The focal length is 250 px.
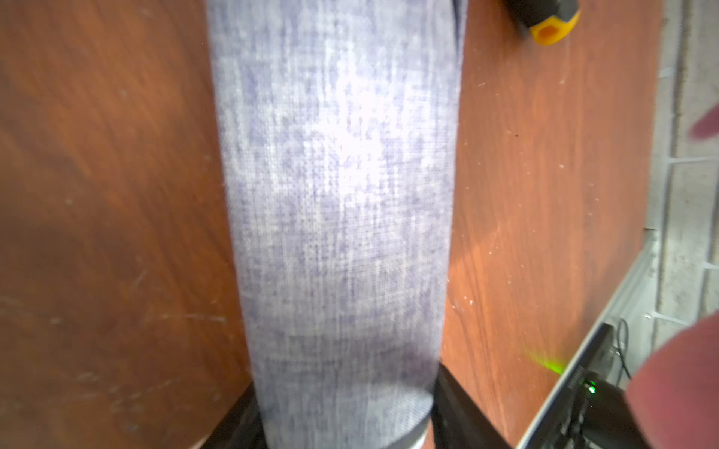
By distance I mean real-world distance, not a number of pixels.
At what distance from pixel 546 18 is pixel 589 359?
34.0 centimetres

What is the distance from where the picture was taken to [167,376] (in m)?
0.081

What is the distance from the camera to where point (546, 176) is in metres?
0.190

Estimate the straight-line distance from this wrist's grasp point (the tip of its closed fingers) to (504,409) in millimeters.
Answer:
189

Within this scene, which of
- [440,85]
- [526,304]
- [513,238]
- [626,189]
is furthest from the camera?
[626,189]

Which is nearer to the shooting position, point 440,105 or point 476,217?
point 440,105

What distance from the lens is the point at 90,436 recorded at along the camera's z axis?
0.239 ft

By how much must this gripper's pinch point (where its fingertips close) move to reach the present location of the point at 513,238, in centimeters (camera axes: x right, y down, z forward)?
(11.1, -4.3, 8.2)

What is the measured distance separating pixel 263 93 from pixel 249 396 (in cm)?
7.8

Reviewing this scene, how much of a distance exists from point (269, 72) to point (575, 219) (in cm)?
28.3

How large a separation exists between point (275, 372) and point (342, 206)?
43 mm

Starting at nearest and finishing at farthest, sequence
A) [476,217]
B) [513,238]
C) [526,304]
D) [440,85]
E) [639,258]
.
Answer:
[440,85], [476,217], [513,238], [526,304], [639,258]

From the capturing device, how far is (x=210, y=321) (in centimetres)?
8.5

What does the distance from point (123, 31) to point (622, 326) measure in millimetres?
590

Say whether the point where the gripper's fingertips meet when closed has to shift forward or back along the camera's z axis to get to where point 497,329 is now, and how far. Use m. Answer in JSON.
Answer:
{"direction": "forward", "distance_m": 0.088}

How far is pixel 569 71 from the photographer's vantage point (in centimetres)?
18.9

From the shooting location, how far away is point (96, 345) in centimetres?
7.1

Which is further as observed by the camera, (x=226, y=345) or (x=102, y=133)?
(x=226, y=345)

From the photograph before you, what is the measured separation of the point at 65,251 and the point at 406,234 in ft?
0.292

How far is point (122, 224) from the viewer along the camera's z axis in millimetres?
71

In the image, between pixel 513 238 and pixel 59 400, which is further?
pixel 513 238

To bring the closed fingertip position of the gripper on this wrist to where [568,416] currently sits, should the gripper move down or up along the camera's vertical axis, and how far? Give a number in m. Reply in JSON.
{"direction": "down", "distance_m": 0.140}

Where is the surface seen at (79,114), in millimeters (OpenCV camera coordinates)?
(-71, -27, 64)

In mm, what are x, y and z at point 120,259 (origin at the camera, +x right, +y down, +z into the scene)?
(-67, 9, 71)

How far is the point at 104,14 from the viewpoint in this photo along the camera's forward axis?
0.064 metres

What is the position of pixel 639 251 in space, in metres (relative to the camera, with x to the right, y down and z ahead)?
(0.433, 0.035, 0.382)

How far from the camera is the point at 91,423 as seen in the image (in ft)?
0.239
